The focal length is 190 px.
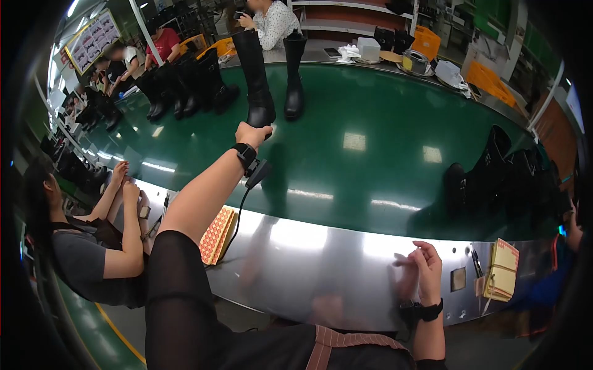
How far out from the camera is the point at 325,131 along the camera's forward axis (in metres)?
1.750

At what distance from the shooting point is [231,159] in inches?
13.26

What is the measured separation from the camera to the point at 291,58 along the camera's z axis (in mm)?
546

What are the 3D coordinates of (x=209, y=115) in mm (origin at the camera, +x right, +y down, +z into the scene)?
(-432, -313, 779)

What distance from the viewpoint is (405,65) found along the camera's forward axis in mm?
774

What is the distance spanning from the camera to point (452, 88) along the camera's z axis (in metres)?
0.733

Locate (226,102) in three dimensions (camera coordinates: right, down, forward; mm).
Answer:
(-338, -361, 761)

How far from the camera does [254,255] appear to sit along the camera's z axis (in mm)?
535

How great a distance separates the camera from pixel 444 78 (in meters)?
0.719

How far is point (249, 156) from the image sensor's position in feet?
1.224

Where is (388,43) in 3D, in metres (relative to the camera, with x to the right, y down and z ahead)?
(0.525, -0.837, 0.819)

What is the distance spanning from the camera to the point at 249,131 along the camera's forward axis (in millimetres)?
397
